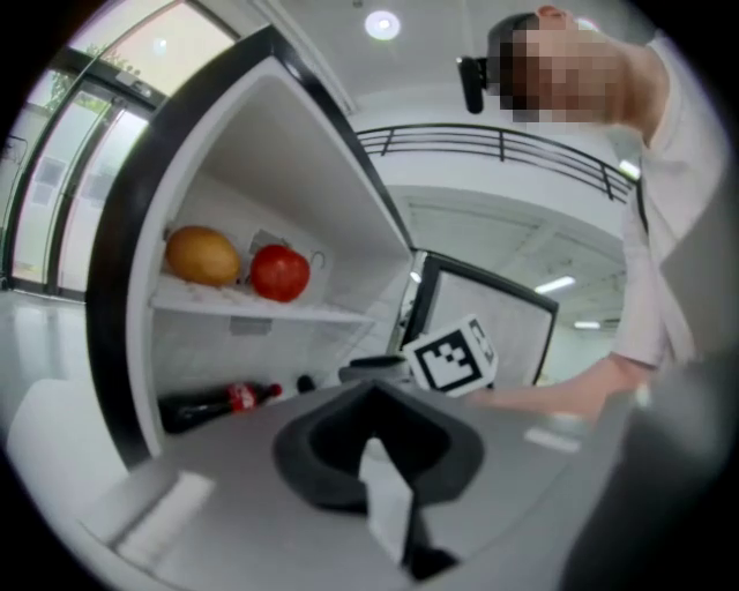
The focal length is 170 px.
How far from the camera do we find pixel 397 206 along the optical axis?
2.151m

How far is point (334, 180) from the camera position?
167mm

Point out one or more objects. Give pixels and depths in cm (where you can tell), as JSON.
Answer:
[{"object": "orange fruit", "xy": [202, 255]}, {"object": "cola bottle", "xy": [218, 402]}, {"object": "red apple", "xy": [278, 271], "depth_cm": 19.3}]

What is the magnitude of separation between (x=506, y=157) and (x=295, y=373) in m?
2.755

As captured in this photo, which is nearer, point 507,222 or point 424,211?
point 507,222

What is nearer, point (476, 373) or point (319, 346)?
point (476, 373)

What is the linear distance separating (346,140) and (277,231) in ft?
0.776

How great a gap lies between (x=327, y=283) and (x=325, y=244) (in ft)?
0.338

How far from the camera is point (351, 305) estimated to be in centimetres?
41.2

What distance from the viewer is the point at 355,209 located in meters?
0.221

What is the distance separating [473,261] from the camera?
341.4 cm

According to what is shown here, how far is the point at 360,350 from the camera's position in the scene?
1.271 feet

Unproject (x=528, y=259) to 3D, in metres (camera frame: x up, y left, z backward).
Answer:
(0.654, -2.828, -2.460)

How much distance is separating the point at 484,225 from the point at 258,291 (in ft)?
9.553

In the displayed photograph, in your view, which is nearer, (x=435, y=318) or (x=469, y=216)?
(x=435, y=318)

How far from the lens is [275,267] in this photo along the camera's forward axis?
0.625 ft

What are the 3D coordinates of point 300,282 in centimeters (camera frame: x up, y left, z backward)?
(1.8, 9.3, -22.1)

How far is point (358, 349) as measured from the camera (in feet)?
1.279
